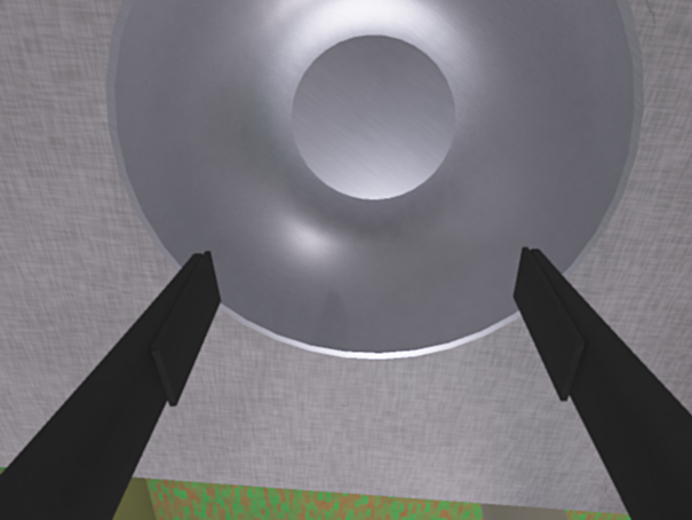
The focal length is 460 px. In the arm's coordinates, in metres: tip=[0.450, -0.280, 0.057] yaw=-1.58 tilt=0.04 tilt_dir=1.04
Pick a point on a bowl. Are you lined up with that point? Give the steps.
Bowl: pixel (374, 140)
Spot straight below the gripper: (374, 135)
Offset right in the picture ≈ -0.001 m
Offset up in the picture ≈ -0.002 m
Picture right, in the arm's axes = (cos(yaw), sin(yaw)) = (cos(-1.58), sin(-1.58)) = (-0.009, -1.000)
Picture up, in the arm's axes = (-sin(yaw), cos(yaw)) = (1.000, -0.009)
Move = offset right × picture right + offset up × picture up = -0.001 × (-0.009, -1.000) + (-0.002) × (1.000, -0.009) = (-0.002, 0.001) m
New position = tip + move = (0.450, -0.280) + (-0.002, 0.001) = (0.448, -0.279) m
Distance to move = √((-0.002)² + 0.001²) = 0.002 m
Lined up (within 0.02 m)? 0.002 < 0.02, so yes
